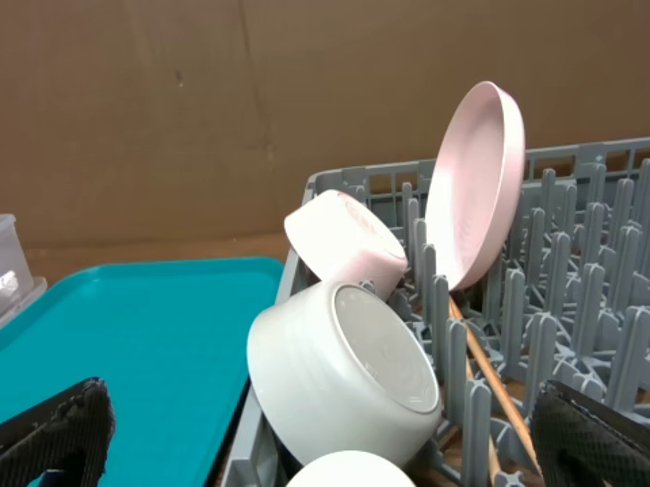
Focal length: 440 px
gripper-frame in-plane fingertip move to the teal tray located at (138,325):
Left by 20 centimeters, down by 21 centimeters
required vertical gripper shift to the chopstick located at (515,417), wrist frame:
Down by 13 centimeters
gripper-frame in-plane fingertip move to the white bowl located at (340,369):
Right by 1 centimeter; down by 6 centimeters
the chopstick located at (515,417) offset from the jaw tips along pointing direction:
12 centimeters
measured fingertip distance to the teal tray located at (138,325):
43 centimeters
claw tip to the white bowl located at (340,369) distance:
11 centimeters
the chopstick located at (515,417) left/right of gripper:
Right
